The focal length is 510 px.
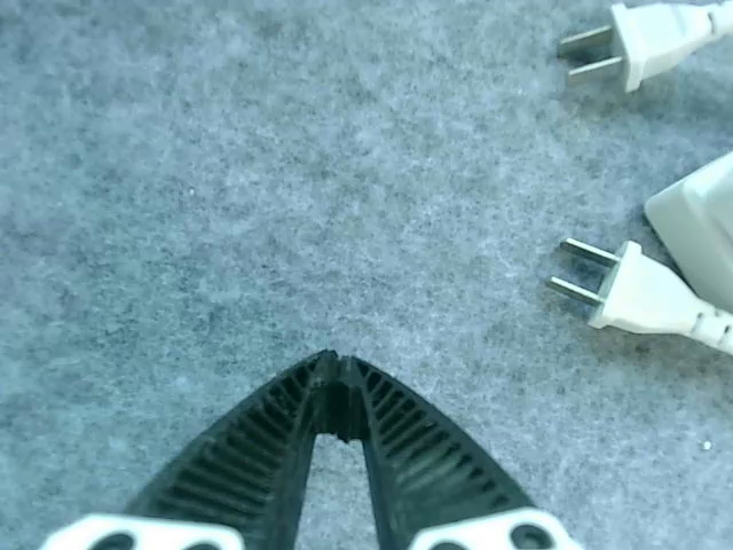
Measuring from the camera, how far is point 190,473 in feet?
0.287

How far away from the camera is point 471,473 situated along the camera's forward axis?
90 millimetres

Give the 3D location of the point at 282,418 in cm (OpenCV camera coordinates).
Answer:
(-2.0, 2.9, 10.4)

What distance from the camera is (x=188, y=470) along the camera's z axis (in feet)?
0.288

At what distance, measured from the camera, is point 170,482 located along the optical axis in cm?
8.6

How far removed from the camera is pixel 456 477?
0.292ft

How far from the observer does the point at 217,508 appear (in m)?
0.082

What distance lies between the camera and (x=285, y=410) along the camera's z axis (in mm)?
107

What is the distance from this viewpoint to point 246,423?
10.0 centimetres

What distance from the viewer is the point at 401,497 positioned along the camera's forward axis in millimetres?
84

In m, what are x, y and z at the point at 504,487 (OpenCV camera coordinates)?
(0.021, 0.035, 0.087)
